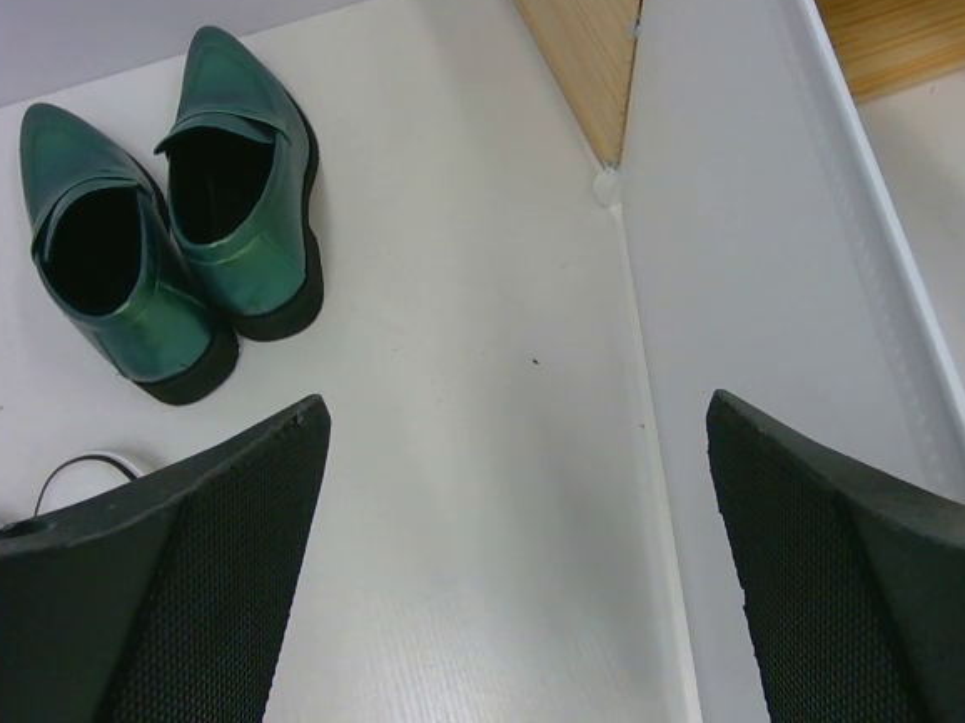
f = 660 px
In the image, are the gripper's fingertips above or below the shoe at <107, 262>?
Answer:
below
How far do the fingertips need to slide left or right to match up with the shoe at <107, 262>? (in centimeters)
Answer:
left by 28.5 cm
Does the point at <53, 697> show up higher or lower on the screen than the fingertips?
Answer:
lower
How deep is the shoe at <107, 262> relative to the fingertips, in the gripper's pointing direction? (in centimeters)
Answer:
approx. 23.9 cm
